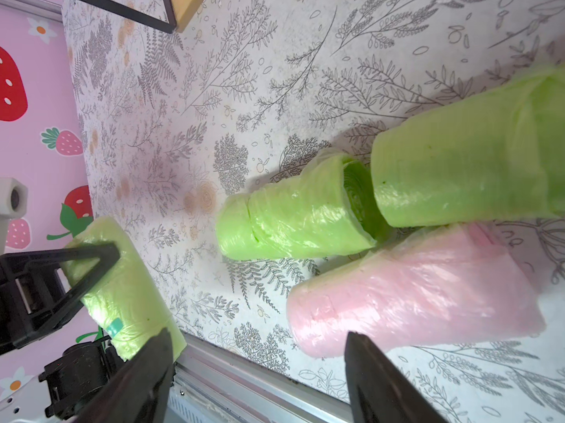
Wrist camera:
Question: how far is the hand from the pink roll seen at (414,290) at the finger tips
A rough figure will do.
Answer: 9 centimeters

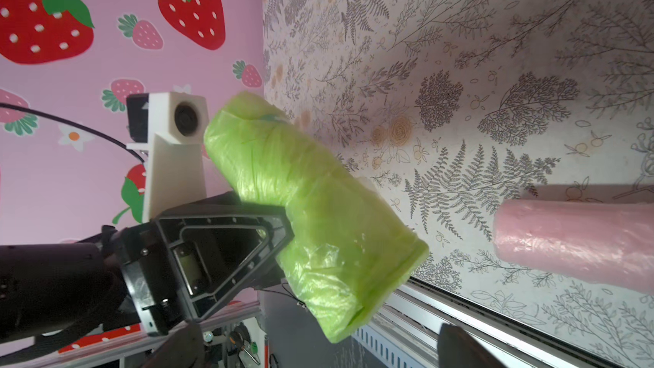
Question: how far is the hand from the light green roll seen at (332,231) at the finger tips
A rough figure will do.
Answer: 4 centimeters

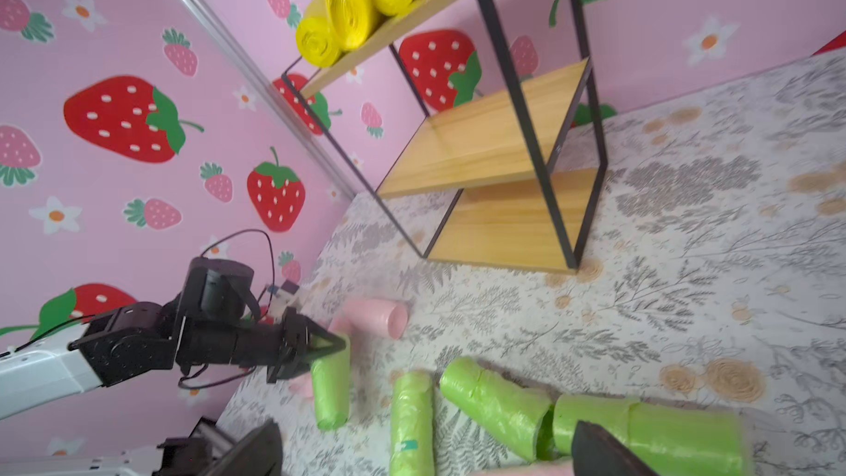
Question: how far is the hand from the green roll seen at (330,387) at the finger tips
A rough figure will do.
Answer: 39 centimeters

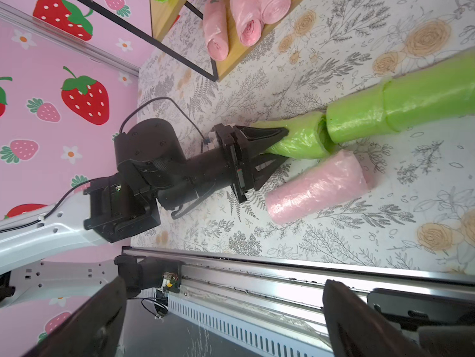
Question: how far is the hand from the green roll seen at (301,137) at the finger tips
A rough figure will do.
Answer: 25 centimeters

